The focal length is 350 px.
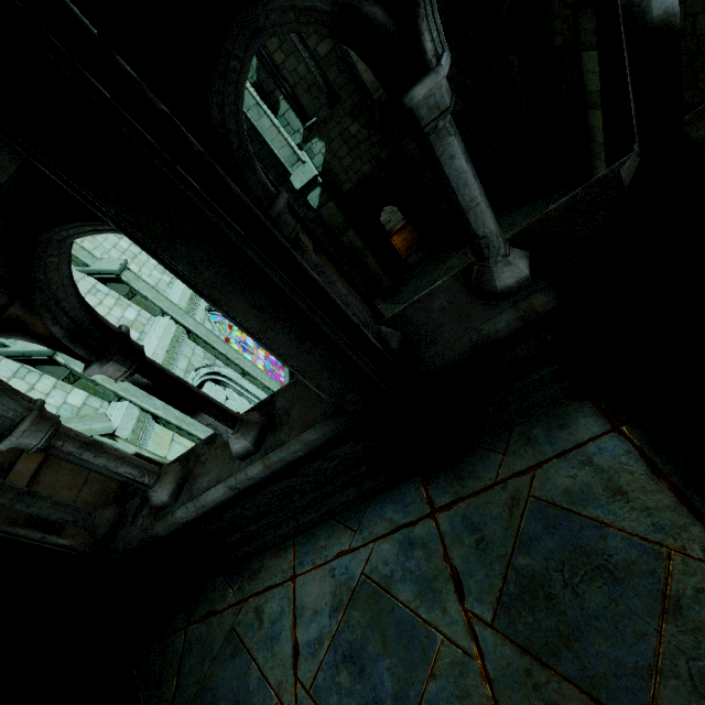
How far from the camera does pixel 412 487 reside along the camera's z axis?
2.86 metres

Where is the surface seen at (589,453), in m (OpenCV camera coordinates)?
(1.52, 0.65, 2.26)

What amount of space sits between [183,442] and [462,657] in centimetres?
803

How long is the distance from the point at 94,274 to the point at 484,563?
1082 centimetres

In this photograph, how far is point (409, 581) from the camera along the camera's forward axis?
2451 mm

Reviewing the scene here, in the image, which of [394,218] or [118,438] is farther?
[394,218]

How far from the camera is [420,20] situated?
1.31 metres

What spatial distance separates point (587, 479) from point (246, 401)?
11.1 meters

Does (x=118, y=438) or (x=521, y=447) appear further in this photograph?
(x=118, y=438)

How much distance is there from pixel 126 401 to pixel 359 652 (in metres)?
7.30

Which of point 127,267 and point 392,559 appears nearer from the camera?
point 392,559

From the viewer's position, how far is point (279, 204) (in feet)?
5.64

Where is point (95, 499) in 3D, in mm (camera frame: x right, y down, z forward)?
(-2484, 1420, 3404)

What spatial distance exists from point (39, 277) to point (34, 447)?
54.4 inches

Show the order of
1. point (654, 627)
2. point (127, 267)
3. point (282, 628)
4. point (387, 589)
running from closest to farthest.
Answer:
point (654, 627) < point (387, 589) < point (282, 628) < point (127, 267)

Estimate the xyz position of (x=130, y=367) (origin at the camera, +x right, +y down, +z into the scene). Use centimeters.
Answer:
(-136, 9, 216)

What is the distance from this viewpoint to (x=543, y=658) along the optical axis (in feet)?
6.03

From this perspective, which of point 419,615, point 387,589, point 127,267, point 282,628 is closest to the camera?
point 419,615

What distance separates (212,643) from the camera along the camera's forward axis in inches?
122

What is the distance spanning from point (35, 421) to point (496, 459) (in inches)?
128

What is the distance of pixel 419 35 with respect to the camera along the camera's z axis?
4.41 feet

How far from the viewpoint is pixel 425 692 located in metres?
2.04

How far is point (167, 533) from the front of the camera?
3012 millimetres
